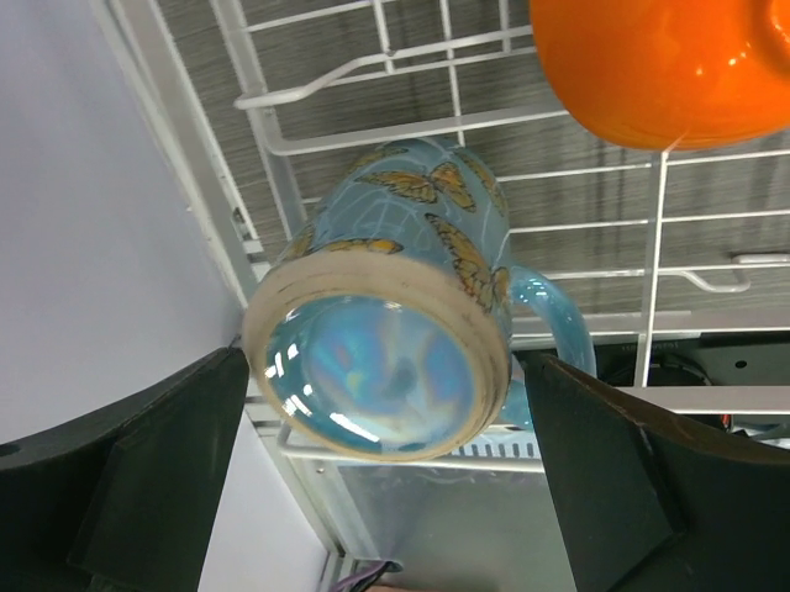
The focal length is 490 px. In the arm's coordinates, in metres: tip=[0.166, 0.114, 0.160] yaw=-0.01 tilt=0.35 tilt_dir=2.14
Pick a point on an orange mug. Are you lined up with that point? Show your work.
Orange mug: at (657, 74)
Where the gripper would land: (385, 357)
Error right in the picture ≈ 0.067 m
Error up in the picture ≈ 0.077 m
Picture right, in the arm's axes = (cos(yaw), sin(yaw)) = (cos(-0.01), sin(-0.01)) = (1.000, -0.010)
Picture up, in the arm's axes = (-sin(yaw), cos(yaw)) = (0.010, 1.000)
Move = error right * picture right + error up * picture up = 0.067 * (1.000, -0.010) + 0.077 * (0.010, 1.000) = (0.068, 0.076) m
New position = tip + move = (0.166, 0.114) + (0.068, 0.076) = (0.234, 0.190) m
Distance to move = sqrt(0.068^2 + 0.076^2) = 0.102 m
Lined up (within 0.02 m)? 0.102 >= 0.02, so no
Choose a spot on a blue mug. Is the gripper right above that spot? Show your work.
Blue mug: at (377, 329)
Where the gripper would land: (385, 357)
Error right in the picture ≈ 0.000 m
Error up in the picture ≈ 0.016 m
Picture right, in the arm's axes = (cos(yaw), sin(yaw)) = (cos(-0.01), sin(-0.01)) = (1.000, -0.010)
Picture up, in the arm's axes = (-sin(yaw), cos(yaw)) = (0.010, 1.000)
Move = error right * picture right + error up * picture up = 0.000 * (1.000, -0.010) + 0.016 * (0.010, 1.000) = (0.000, 0.016) m
New position = tip + move = (0.166, 0.114) + (0.000, 0.016) = (0.166, 0.130) m
Distance to move = sqrt(0.000^2 + 0.016^2) = 0.016 m
Lined up (within 0.02 m)? 0.016 < 0.02, so yes
